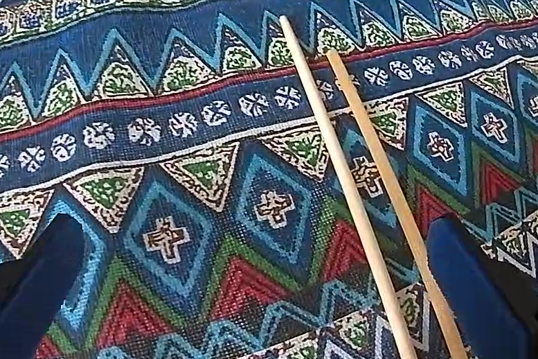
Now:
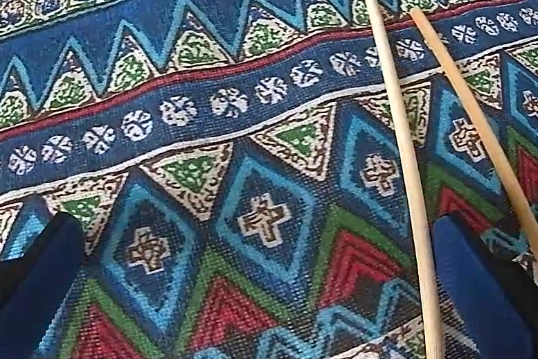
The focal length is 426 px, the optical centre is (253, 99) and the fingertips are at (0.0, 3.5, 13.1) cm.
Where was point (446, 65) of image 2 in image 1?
[354, 105]
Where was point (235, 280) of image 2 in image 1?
[137, 288]
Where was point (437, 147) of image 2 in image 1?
[335, 182]
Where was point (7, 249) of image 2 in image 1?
out of view
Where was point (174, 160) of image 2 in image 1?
[91, 179]
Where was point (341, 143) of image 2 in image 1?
[240, 180]
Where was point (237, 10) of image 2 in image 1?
[161, 46]
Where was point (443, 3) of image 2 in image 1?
[360, 46]
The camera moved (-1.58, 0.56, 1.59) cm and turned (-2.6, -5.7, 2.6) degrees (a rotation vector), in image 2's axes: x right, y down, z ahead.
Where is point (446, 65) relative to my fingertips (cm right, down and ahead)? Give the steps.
Same point in image 1: (354, 105)
Lens distortion: too large to triangulate
Estimated depth ≈ 14.8 cm
Right of the camera ≈ 7.2 cm
Down from the camera ≈ -1.3 cm
Offset = (right, down, depth) - fingertips = (7.2, -1.3, 14.8) - (0.0, 3.5, 13.1) = (7.2, -4.8, 1.7) cm
Between the fingers? no
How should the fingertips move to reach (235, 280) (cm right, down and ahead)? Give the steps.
Same point in image 1: (137, 288)
Lens distortion: too large to triangulate
Estimated depth ≈ 10.8 cm
Right of the camera ≈ -0.5 cm
Down from the camera ≈ 4.9 cm
Offset = (right, down, depth) - fingertips = (-0.5, 4.9, 10.8) - (0.0, 3.5, 13.1) = (-0.5, 1.4, -2.3) cm
Between the fingers? maybe
